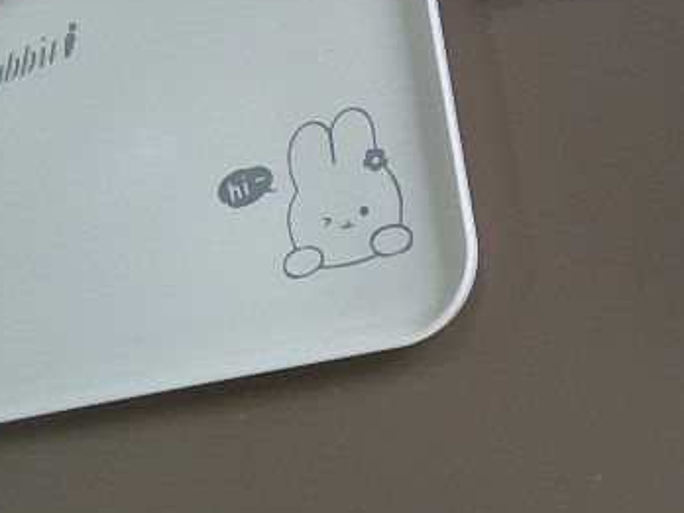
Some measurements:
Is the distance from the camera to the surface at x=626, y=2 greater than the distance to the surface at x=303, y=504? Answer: Nope
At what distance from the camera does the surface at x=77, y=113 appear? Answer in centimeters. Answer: 45.0
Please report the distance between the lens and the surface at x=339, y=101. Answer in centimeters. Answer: 37.3
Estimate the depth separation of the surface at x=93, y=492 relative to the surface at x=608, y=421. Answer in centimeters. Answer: 12.0
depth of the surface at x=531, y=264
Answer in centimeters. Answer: 32.6
